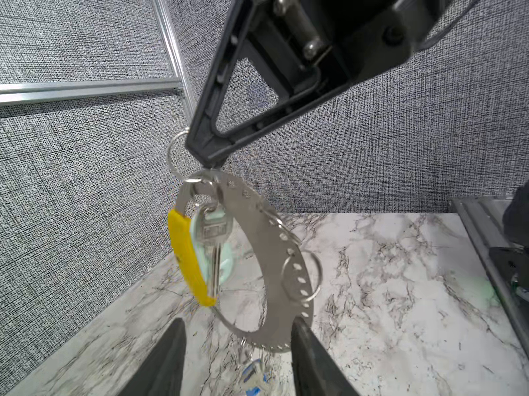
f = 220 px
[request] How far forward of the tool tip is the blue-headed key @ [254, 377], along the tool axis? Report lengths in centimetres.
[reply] 11.5 centimetres
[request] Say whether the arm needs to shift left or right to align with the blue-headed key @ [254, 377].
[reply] Right
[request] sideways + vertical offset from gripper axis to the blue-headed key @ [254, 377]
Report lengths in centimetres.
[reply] Right 2.7 centimetres, down 25.7 centimetres
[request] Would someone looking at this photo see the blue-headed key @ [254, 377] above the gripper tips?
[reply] No
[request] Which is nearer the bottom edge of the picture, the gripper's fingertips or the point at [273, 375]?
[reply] The point at [273, 375]
